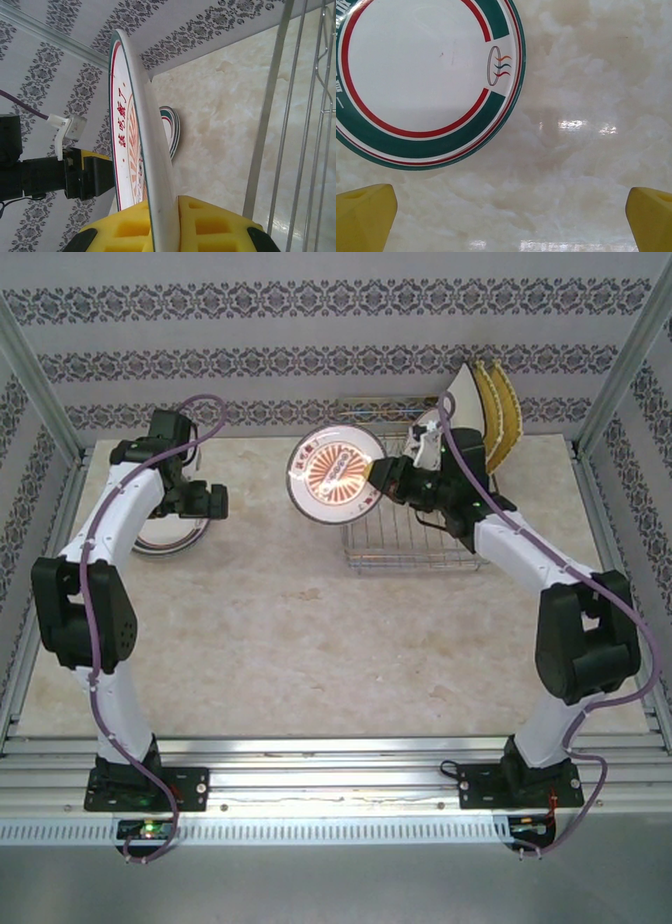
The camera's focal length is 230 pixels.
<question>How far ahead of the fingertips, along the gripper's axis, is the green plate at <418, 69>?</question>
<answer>Roughly 14.4 centimeters ahead of the tips.</answer>
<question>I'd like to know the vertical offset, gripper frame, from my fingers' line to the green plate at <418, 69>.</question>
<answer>The green plate at <418, 69> is 1.3 centimeters up.</answer>
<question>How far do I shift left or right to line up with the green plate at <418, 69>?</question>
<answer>From here, 8.8 centimeters left.</answer>
